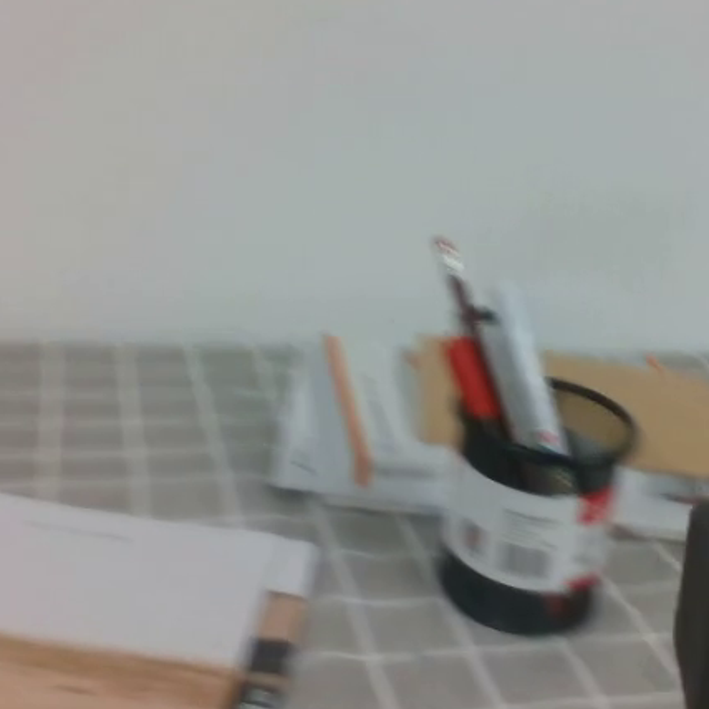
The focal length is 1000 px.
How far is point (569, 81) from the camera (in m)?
0.737
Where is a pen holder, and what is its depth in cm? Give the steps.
Position in the image: (529, 514)
Opposite edges: (452, 486), (608, 525)
Apparent size = sqrt((608 - 452)^2 + (525 - 486)^2) = 161 px
Real size: about 7.8 cm
Depth = focal length * real size / apparent size = 1000 * 7.8 / 161 = 48.4 cm
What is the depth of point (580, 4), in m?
0.713
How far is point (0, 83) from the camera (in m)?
0.665
